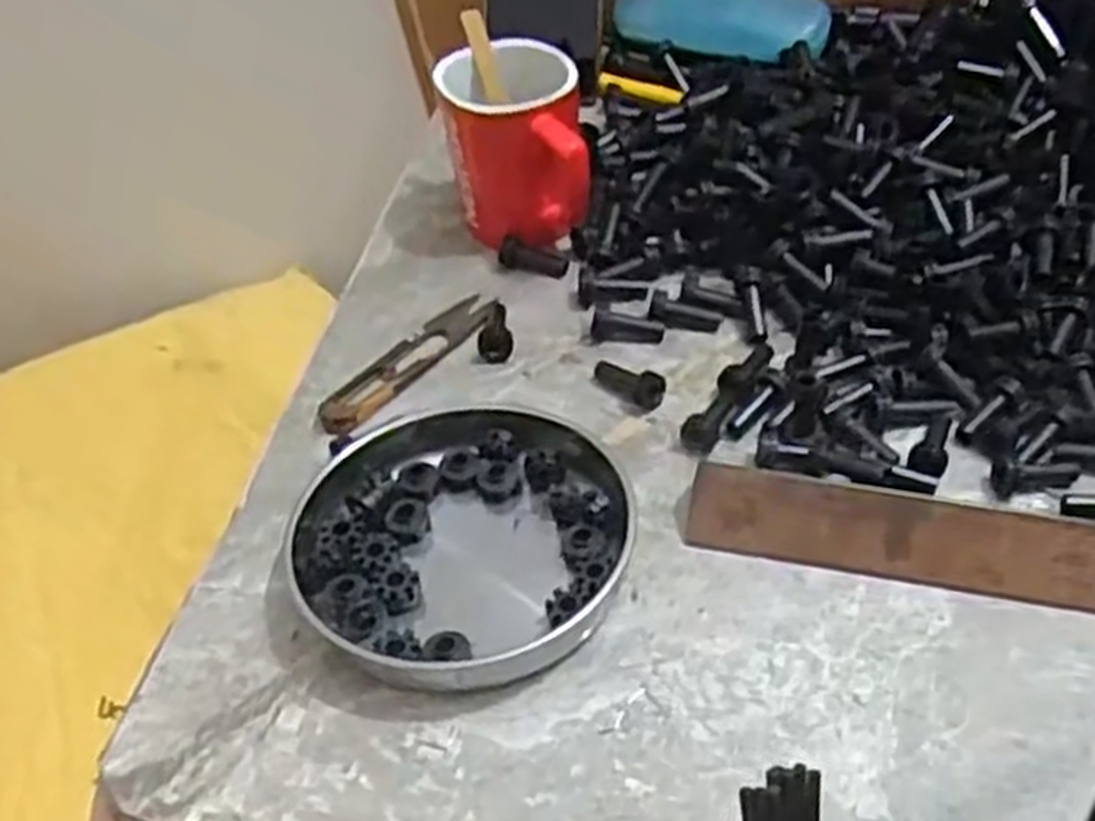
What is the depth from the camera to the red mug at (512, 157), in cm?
59.1
